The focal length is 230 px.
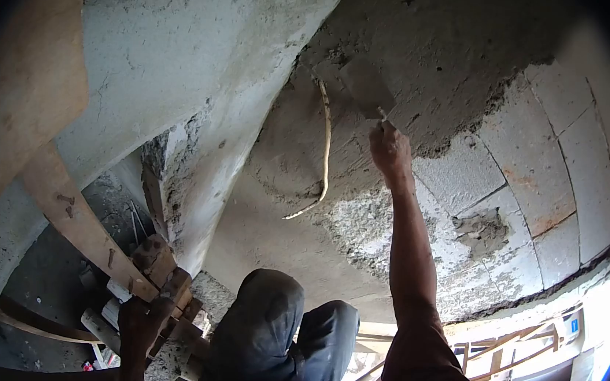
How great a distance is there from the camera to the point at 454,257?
2.011 ft

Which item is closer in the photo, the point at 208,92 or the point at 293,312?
the point at 208,92

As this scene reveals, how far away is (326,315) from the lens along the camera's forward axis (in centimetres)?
52.2

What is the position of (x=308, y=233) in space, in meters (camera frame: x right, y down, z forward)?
(0.013, 0.166, 0.868)

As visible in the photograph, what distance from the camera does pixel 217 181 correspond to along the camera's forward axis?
67.4cm

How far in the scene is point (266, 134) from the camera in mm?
669

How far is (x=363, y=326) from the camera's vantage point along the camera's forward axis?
1.290 m

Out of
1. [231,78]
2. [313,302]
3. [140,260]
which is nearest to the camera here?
[140,260]

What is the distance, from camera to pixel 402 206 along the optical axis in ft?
1.133

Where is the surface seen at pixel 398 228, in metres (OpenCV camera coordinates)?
(0.157, 0.062, 0.351)

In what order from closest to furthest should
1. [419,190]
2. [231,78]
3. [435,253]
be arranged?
[231,78]
[419,190]
[435,253]

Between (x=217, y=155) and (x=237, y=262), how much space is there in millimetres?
1123

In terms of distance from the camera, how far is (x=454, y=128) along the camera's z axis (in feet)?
1.341

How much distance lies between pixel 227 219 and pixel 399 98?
3.173 ft

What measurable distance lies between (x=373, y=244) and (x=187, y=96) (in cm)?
72.2

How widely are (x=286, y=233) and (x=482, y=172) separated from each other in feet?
2.489

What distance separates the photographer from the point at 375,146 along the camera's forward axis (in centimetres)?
38.5

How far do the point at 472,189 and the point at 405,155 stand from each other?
0.951 feet

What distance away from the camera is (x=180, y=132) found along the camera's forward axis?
0.338 m

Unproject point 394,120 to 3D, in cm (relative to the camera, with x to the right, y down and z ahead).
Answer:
(20.3, -16.1, 46.9)

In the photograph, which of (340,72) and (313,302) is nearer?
(340,72)

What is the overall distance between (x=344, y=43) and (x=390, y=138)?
24.6 centimetres

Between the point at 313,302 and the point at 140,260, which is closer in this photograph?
the point at 140,260
